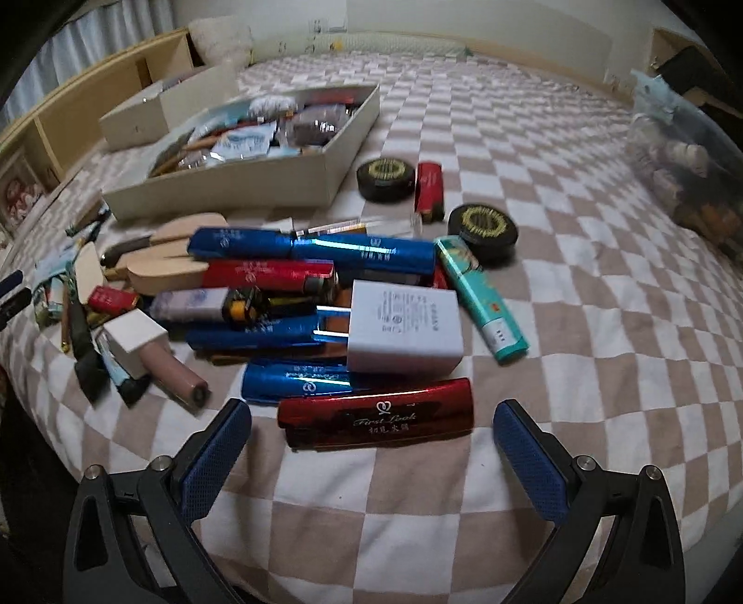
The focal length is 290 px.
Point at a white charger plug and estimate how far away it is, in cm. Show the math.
Pixel: (406, 330)
Edge pixels: (386, 373), (393, 284)
Apparent size = sqrt((393 - 386)**2 + (373 - 284)**2) = 89 px
Real size ~ 3.7 cm
Depth = focal length * real size / apparent size = 290 * 3.7 / 89 = 12.1 cm
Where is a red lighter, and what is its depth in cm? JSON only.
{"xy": [439, 410], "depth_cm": 10.8}
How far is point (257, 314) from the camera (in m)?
0.138
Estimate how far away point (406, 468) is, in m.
0.106
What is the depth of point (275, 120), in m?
0.291
